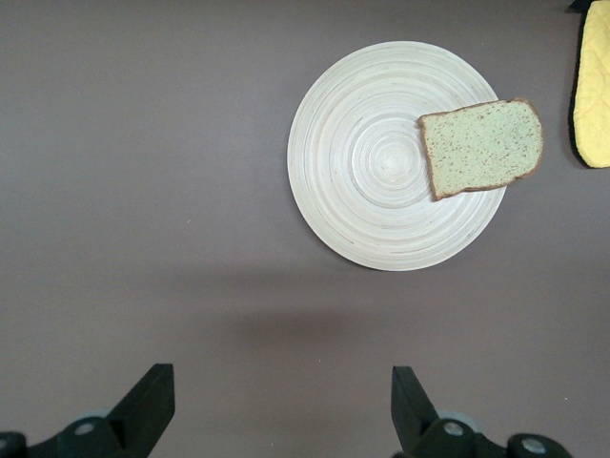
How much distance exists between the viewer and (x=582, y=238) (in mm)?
539

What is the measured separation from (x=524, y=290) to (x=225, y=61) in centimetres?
54.3

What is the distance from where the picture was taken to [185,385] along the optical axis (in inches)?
21.60

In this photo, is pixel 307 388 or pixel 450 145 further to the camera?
pixel 307 388

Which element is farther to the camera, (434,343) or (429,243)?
(434,343)

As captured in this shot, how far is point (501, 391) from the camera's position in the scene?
1.842 ft

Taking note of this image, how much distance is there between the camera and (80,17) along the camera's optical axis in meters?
0.493

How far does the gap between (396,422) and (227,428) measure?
1.635 feet

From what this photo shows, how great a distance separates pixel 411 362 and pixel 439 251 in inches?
6.95

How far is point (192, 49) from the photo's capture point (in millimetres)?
501

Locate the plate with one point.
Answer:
(372, 162)

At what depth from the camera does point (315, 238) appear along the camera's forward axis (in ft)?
1.755

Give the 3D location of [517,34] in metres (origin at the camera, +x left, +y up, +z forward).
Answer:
(-0.292, 0.277, 0.511)

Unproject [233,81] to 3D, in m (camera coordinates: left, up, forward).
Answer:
(0.102, 0.209, 0.508)

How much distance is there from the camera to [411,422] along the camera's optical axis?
4.74 inches

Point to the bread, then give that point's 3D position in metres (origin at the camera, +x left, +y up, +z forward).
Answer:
[481,147], at (-0.226, 0.111, 0.477)

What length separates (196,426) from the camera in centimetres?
55.5

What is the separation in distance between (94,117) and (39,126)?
77mm
